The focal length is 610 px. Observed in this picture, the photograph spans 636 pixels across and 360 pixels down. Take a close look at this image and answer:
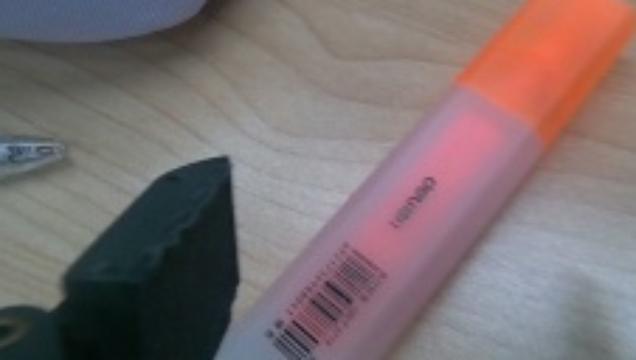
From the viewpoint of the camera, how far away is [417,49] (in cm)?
15.2

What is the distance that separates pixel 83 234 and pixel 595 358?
0.12m

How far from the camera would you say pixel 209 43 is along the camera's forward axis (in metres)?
0.16

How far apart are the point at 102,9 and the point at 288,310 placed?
79 millimetres

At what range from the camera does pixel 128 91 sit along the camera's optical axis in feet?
0.53

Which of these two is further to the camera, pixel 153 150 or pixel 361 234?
pixel 153 150

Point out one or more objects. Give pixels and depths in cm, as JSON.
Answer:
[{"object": "highlighter", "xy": [434, 209], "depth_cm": 11.8}]

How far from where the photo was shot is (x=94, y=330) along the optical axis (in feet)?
0.22

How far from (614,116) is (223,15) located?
0.340ft

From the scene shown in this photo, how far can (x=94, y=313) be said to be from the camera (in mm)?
67

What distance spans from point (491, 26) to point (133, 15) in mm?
86

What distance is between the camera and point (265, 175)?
0.476 feet

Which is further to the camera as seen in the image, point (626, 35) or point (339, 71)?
point (339, 71)

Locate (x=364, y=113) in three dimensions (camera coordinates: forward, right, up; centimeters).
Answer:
(14.7, 1.1, 1.6)

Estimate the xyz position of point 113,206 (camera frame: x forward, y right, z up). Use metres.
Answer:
(0.149, -0.047, -0.006)

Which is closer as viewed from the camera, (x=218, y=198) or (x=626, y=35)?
(x=218, y=198)

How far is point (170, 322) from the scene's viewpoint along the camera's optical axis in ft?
0.24

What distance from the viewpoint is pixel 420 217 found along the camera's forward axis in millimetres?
118
